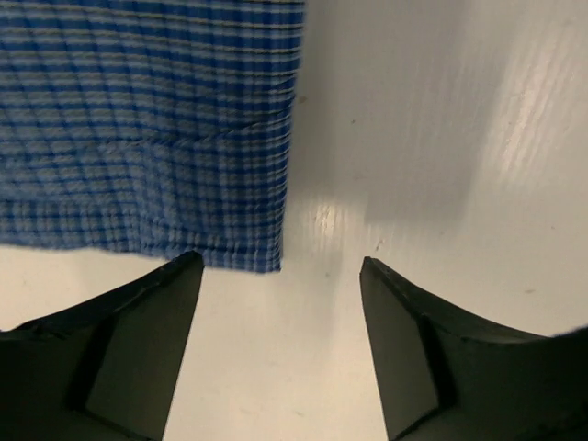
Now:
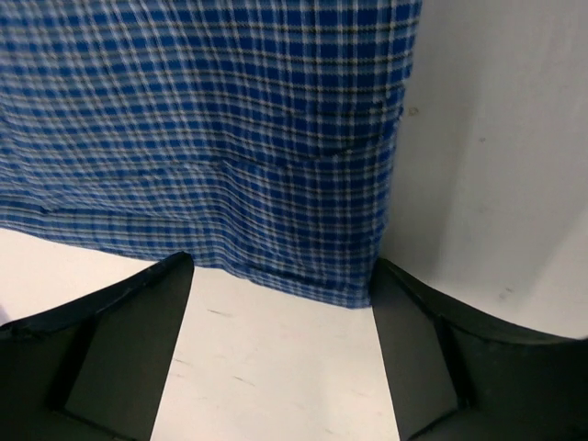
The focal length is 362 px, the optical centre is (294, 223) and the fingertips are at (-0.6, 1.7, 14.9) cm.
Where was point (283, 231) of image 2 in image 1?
[198, 203]
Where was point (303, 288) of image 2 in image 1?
[218, 256]
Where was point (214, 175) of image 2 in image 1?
[130, 155]
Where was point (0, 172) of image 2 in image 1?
out of view
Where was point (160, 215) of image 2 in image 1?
[69, 200]
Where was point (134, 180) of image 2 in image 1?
[43, 163]
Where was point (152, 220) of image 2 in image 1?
[59, 206]
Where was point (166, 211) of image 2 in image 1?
[76, 196]
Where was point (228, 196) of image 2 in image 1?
[143, 175]
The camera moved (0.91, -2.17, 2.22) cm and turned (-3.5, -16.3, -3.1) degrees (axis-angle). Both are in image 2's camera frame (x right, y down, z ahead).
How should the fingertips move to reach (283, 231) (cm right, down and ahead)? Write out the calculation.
Same point in image 1: (198, 203)
Lens distortion: small
With the camera's turn undone = (198, 203) rotated by (3.5, 16.3, 3.1) degrees = (305, 179)
Parallax in y = 179 − 231 = -52 px
Pixels from centre = 179 − 223 = -44 px
Depth = (focal length × move down − pixels from centre × move ahead) ÷ parallax = (362 × (-2.17) − (-44) × 2.22) ÷ (-52) = (-785.54 − (-97.68)) ÷ (-52) = -687.86 ÷ (-52) = 13.2 cm
Right of the camera = (x − centre x) × depth ÷ focal length = (283 − 294) × 13.2 ÷ 362 = -0.4 cm
Down from the camera = (y − centre y) × depth ÷ focal length = (231 − 223) × 13.2 ÷ 362 = 0.3 cm
From the fingertips = (right, down, depth) − fingertips = (-0.4, 0.3, 13.2) − (-0.6, 1.7, 14.9) = (0.2, -1.4, -1.7) cm
If I closed now, would that point be between the fingertips? no
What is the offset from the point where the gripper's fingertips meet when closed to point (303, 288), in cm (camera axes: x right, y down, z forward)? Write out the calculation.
Same point in image 1: (218, 256)
Lens distortion: small
With the camera's turn undone = (218, 256) rotated by (3.5, 16.3, 3.1) degrees = (321, 232)
Parallax in y = 232 − 288 = -56 px
Pixels from centre = 232 − 223 = 9 px
Depth = (focal length × move down − pixels from centre × move ahead) ÷ parallax = (362 × (-2.17) − 9 × 2.22) ÷ (-56) = (-785.54 − 19.98) ÷ (-56) = -805.52 ÷ (-56) = 14.4 cm
Right of the camera = (x − centre x) × depth ÷ focal length = (303 − 294) × 14.4 ÷ 362 = 0.4 cm
Down from the camera = (y − centre y) × depth ÷ focal length = (288 − 223) × 14.4 ÷ 362 = 2.6 cm
From the fingertips = (right, down, depth) − fingertips = (0.4, 2.6, 14.4) − (-0.6, 1.7, 14.9) = (1.0, 0.9, -0.5) cm
If I closed now, would that point be between the fingertips? yes
